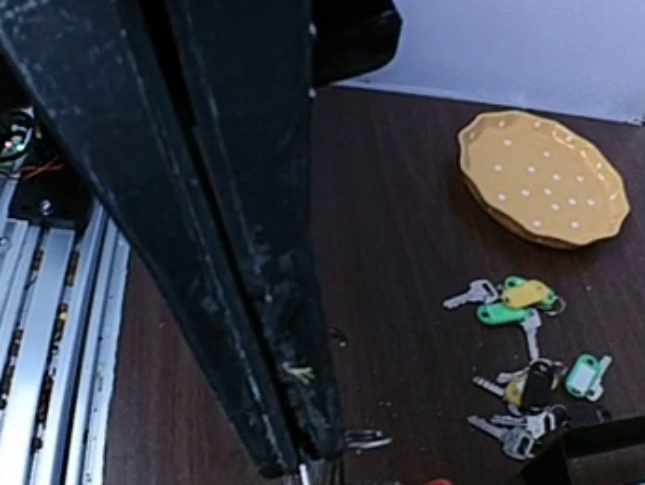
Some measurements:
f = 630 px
For this image, determine the depth of the spot at x=75, y=45. A rough figure will do. 3 inches
Length of the straight line joining the spot at x=558, y=8 and the spot at x=504, y=172? A rough figure will do. 10 inches
Tell me the distance from the camera to the spot at x=51, y=221. A rough figure will do. 19 inches
I'd like the distance from the camera to the spot at x=38, y=142. A rough figure will do. 20 inches
